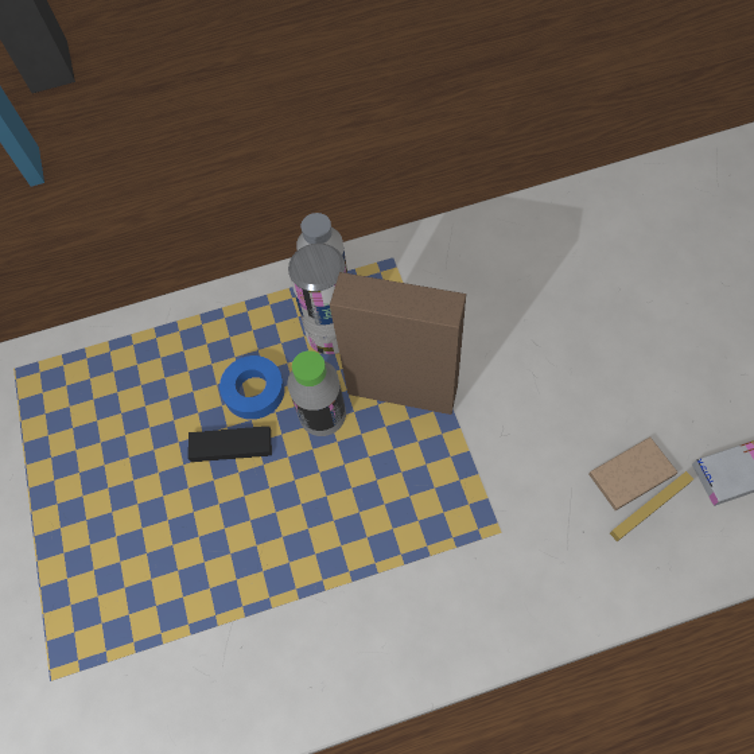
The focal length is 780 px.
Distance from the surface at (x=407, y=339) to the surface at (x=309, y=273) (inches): 5 inches
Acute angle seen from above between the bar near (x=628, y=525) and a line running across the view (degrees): 36°
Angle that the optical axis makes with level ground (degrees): 64°
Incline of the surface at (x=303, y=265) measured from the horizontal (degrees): 0°
